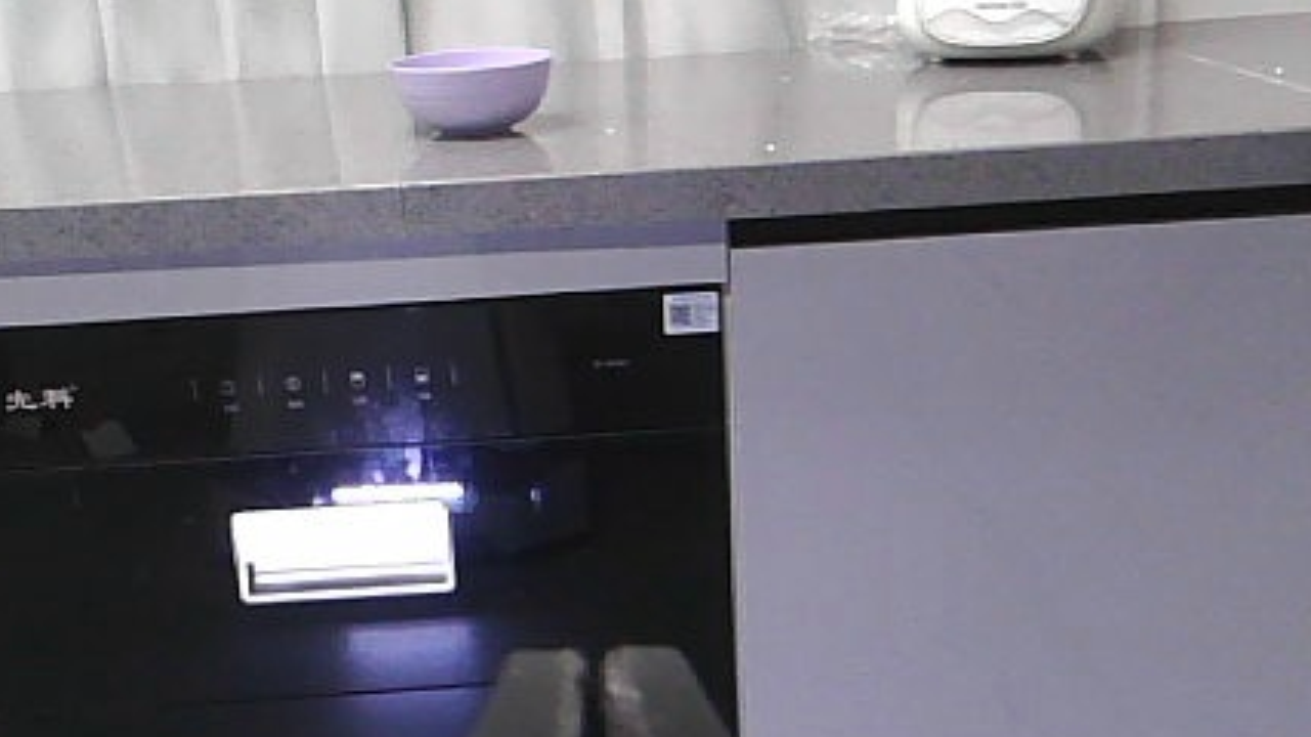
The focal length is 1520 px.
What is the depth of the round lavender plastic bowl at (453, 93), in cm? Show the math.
Real span ≈ 11.0 cm
Endpoints: (402, 97), (543, 86)
Span in the image = √((543 − 402)² + (97 − 86)²) = 141 px
Depth = focal length × real span ÷ span in the image = 1520 × 11.0 ÷ 141 = 118.6 cm
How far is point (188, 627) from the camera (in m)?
1.174
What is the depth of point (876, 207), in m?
1.057
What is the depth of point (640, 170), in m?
1.052
